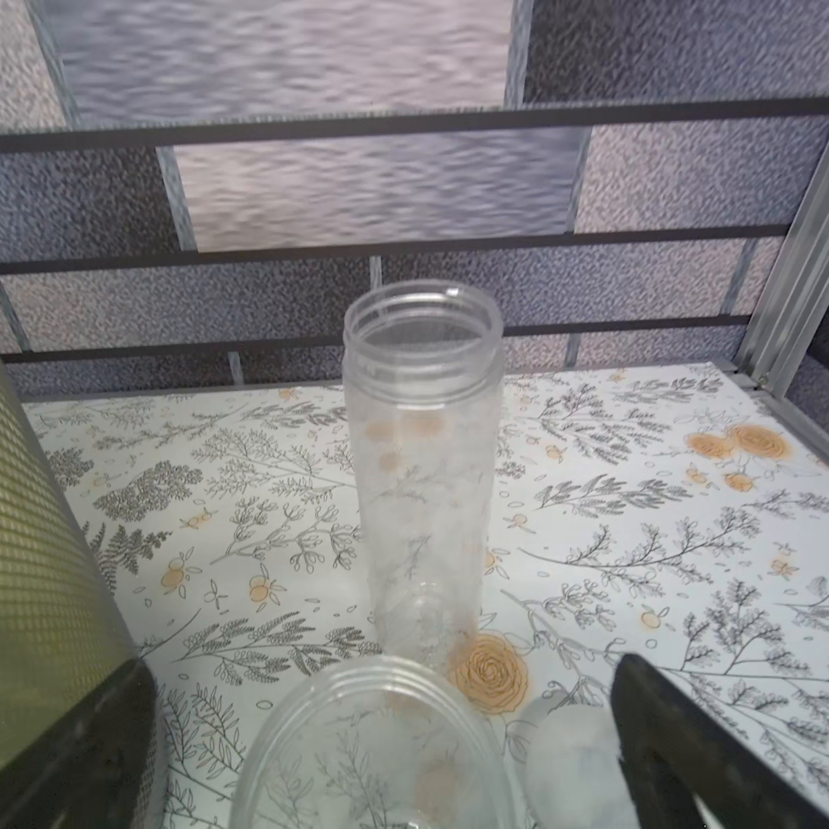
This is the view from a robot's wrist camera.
What is the remaining forward travel for the fingers to reach the tall slim jar (mm)? Answer in JSON. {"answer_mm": 71}
left or right of the jaws: the tall slim jar
Answer in JSON. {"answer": "right"}
